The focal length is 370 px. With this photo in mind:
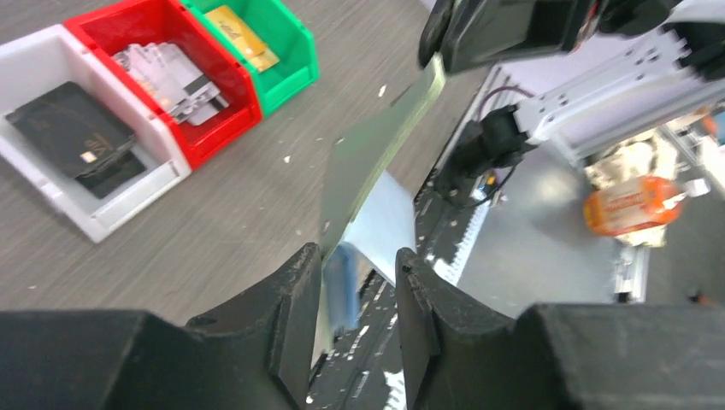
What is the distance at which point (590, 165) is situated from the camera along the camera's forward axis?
2.915 ft

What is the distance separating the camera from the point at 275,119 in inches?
20.99

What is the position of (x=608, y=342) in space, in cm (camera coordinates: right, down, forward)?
(2.2, 1.2, 3.2)

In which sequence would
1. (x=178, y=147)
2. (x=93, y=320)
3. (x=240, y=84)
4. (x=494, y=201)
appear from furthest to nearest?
(x=494, y=201), (x=240, y=84), (x=178, y=147), (x=93, y=320)

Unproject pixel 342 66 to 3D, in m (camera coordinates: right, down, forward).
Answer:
(-0.034, -0.240, 0.625)

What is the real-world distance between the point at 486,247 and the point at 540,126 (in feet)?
0.74

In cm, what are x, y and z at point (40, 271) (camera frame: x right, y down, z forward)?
(-31.5, 6.3, 35.8)

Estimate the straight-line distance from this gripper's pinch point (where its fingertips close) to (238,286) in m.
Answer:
0.33

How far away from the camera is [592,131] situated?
2.776 ft

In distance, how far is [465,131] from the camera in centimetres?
71.1

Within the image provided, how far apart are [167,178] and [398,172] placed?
0.34 metres

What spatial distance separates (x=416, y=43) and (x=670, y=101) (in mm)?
517

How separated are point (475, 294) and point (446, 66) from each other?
1.762ft

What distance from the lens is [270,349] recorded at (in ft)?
0.22

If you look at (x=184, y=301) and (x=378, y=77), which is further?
(x=378, y=77)

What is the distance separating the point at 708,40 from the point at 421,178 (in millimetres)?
383

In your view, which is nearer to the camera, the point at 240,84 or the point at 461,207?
the point at 240,84

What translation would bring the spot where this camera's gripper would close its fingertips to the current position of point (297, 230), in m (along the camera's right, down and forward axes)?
(-0.084, 0.013, 0.348)

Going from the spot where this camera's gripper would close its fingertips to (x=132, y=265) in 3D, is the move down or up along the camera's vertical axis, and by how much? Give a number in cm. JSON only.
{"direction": "down", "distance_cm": 4.5}

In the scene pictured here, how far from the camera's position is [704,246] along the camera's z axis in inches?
123.87

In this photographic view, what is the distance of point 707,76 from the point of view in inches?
16.11

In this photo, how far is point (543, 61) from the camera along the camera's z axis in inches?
31.25

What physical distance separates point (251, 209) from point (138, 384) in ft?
1.51

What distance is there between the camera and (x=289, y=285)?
0.323 feet

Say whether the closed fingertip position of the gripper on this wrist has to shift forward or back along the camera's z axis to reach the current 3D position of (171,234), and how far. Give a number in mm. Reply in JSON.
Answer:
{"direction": "forward", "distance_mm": 274}

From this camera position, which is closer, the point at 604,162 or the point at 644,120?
the point at 644,120

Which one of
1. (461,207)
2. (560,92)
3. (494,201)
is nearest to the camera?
(560,92)
